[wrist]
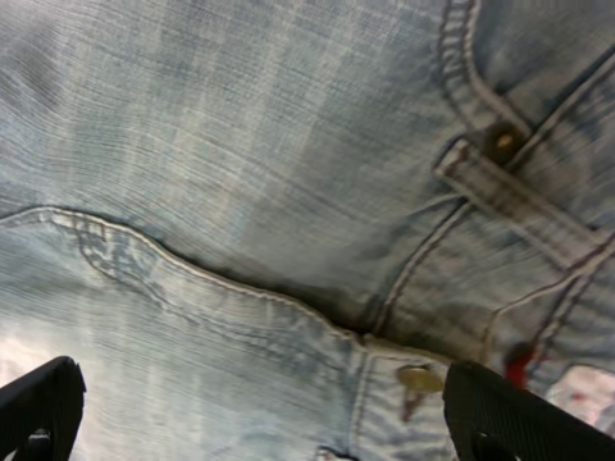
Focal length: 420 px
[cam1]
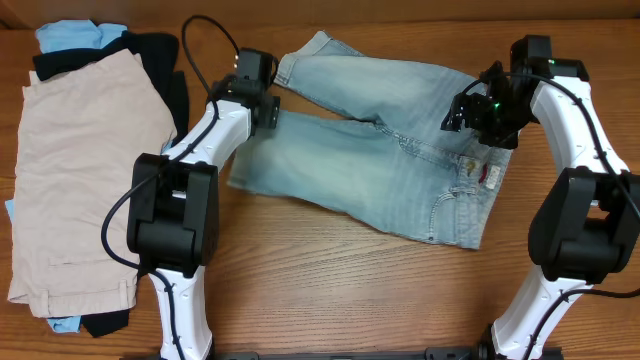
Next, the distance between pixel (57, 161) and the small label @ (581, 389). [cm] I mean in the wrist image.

25 centimetres

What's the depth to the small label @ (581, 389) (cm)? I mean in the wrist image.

17 centimetres

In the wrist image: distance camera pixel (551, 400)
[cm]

17 centimetres

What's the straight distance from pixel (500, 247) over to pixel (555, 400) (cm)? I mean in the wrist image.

7 centimetres

